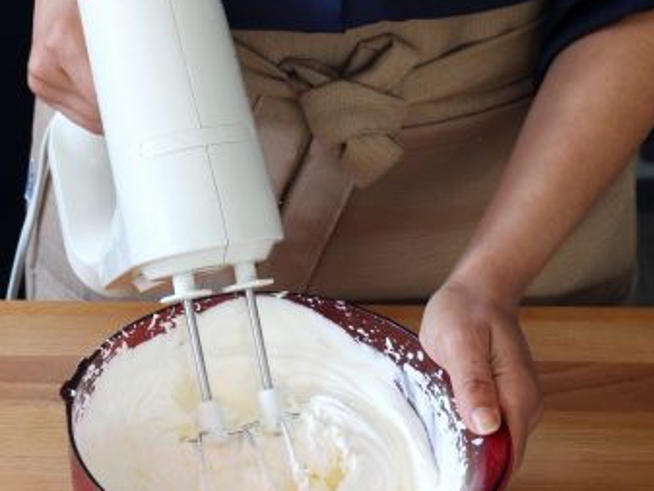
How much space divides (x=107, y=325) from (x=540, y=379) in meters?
0.33

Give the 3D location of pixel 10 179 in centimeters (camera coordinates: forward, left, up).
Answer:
(187, 40, 8)

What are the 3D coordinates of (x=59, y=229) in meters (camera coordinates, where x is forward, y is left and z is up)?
(1.28, 0.23, 0.01)

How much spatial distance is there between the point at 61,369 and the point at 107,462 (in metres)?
0.18

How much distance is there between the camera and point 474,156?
1226 millimetres

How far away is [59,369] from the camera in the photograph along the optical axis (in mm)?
1079

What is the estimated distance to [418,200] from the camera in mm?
1237

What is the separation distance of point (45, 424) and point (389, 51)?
37cm

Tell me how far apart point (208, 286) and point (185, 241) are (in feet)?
1.29

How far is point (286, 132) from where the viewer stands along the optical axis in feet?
3.86

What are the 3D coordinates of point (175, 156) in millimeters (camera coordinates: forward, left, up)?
(845, 86, 51)

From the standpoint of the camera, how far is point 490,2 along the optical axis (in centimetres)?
111

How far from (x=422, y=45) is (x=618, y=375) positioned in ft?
0.94

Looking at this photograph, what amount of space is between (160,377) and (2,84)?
3.02ft

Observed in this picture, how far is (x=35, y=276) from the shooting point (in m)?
1.33

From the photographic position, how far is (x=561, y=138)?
3.55 ft

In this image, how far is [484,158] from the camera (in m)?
1.23

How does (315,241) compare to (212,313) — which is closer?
(212,313)

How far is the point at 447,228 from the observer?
4.12ft

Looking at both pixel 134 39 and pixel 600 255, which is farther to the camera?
pixel 600 255

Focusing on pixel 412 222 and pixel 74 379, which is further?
pixel 412 222
